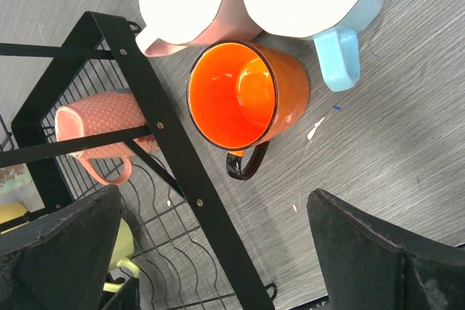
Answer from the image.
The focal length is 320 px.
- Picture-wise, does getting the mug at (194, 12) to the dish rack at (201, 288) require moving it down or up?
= down
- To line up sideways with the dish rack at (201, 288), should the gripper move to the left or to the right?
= left
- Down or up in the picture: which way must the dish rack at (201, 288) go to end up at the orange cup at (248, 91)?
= up
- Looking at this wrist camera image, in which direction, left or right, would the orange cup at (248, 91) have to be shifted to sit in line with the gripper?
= left
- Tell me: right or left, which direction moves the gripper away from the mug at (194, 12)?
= right
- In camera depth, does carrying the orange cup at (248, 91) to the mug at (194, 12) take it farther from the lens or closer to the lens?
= closer
